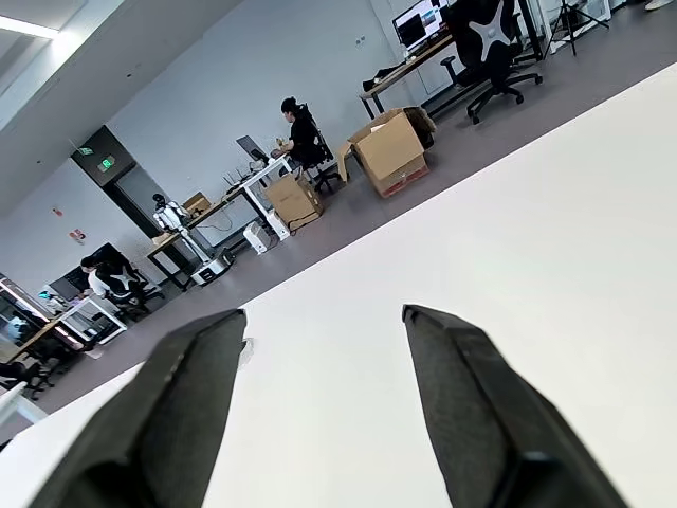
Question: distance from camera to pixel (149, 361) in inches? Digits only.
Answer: 2.6

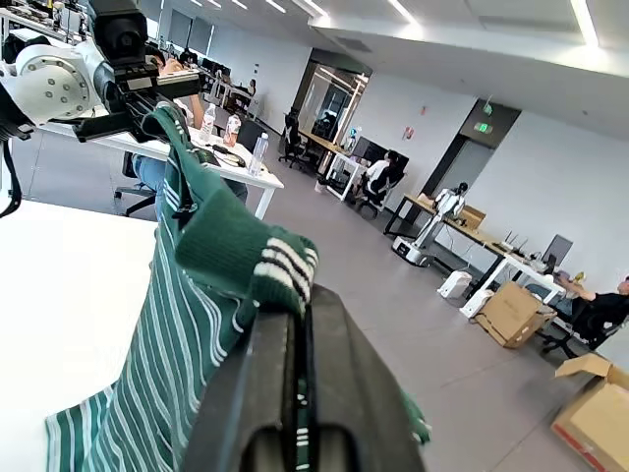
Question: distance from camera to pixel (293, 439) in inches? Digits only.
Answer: 2.4

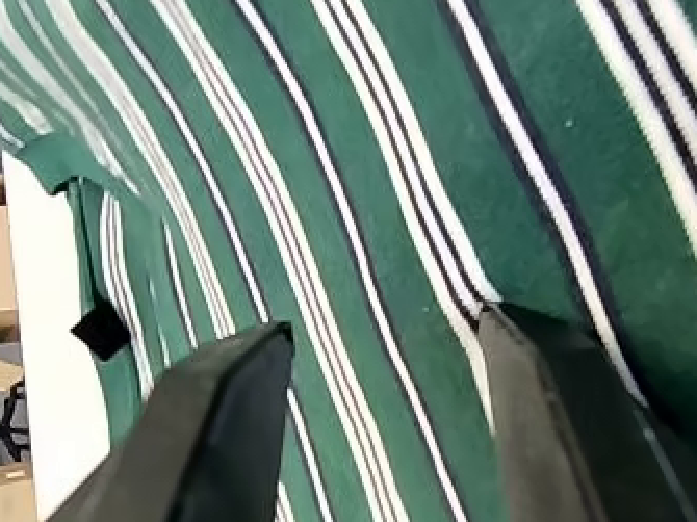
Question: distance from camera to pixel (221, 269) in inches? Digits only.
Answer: 6.9

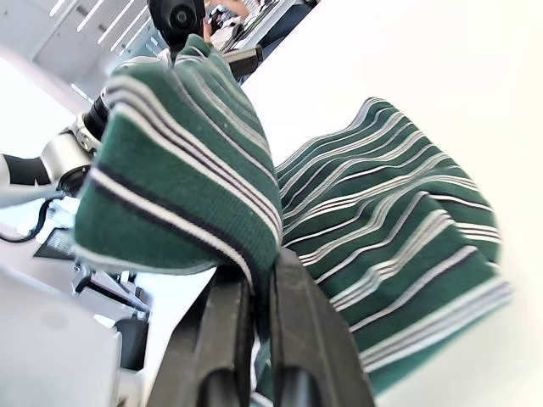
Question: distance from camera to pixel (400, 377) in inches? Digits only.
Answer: 4.2

